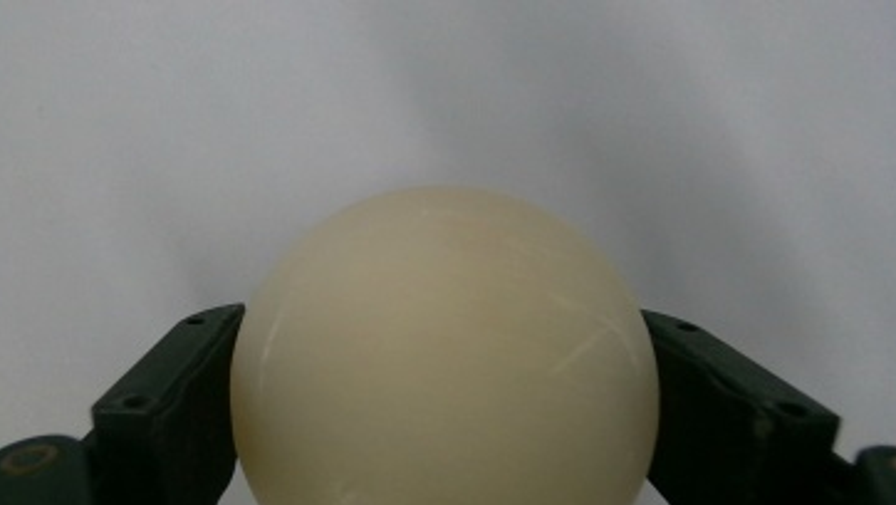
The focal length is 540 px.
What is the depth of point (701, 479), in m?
0.07
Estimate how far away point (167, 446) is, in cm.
6.4
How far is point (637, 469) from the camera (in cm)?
8.0
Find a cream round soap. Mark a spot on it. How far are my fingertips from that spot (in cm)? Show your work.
Where the fingertips would meet: pixel (420, 328), depth ≈ 11.2 cm
Cream round soap: pixel (446, 389), depth ≈ 7.2 cm
Ahead = object depth - fingertip depth = 7.2 - 11.2 = -4.0 cm
Right of the fingertips ≈ 0.0 cm
Down from the fingertips ≈ 0.6 cm
Total distance = √(ahead² + right² + down²) = √((-4.0)² + 0.0² + 0.6²) = 4.0 cm
